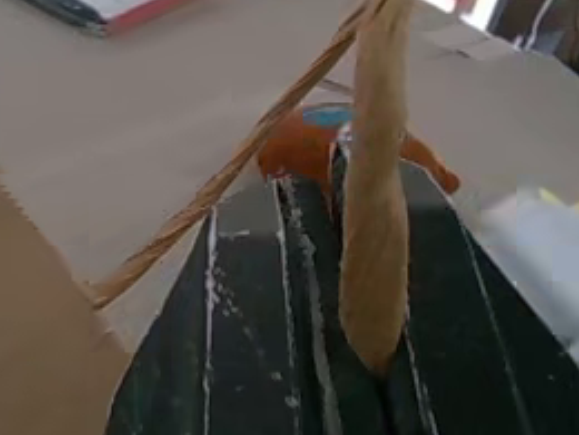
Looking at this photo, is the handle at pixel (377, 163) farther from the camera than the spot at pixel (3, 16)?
no

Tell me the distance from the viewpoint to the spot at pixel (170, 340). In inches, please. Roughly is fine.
3 inches

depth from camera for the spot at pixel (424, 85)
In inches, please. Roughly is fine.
25 inches

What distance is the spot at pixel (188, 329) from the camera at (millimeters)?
66 millimeters

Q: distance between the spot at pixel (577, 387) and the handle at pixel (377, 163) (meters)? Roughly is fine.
0.02 meters

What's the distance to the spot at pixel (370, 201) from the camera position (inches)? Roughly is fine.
3 inches

